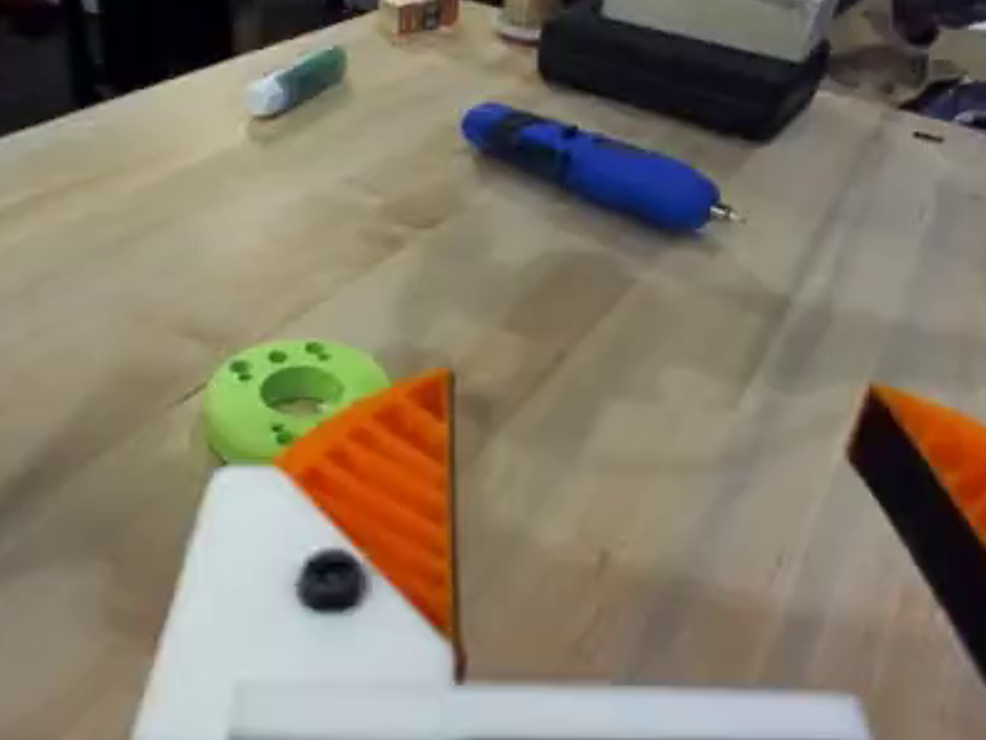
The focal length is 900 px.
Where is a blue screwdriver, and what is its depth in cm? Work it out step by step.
Pixel: (637, 182)
Edges: (464, 125), (737, 216)
Size in pixels = sqrt((737 - 464)^2 + (216 - 125)^2) = 288 px
Real size: about 21.4 cm
Depth = focal length * real size / size in pixels = 900 * 21.4 / 288 = 66.9 cm
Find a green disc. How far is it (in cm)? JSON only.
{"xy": [289, 381], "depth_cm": 43.5}
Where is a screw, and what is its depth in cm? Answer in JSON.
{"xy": [334, 569], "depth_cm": 13.2}
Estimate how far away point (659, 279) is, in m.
0.57
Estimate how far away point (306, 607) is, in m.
0.13
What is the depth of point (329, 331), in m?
0.50
